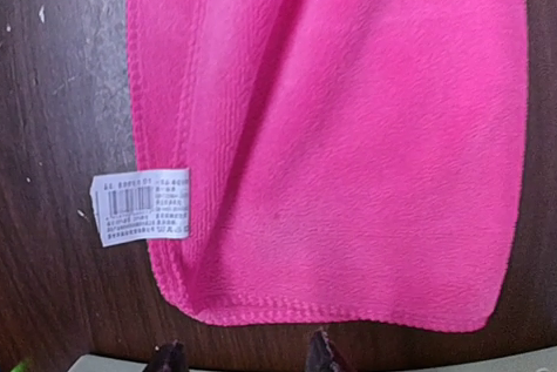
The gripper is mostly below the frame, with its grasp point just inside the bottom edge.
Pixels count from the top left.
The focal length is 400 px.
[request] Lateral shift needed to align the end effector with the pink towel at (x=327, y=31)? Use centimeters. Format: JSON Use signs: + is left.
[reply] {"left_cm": -2.8}
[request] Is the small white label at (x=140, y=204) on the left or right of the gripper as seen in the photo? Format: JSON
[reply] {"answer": "left"}
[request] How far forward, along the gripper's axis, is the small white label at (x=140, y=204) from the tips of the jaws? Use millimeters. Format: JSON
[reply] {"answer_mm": 48}
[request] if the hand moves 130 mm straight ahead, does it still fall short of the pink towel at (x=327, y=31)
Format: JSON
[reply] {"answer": false}
